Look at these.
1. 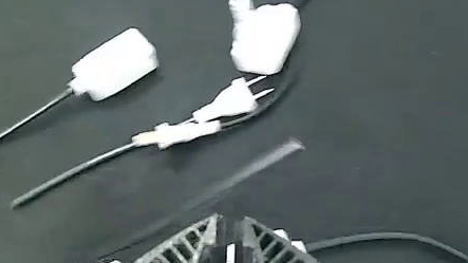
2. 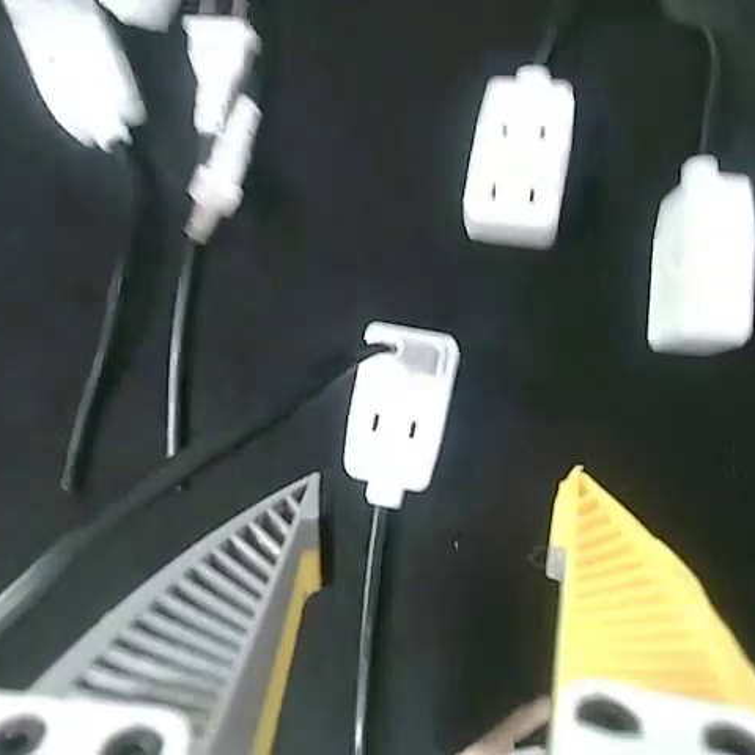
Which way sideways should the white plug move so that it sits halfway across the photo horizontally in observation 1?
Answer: right
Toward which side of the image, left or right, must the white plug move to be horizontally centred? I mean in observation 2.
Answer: left
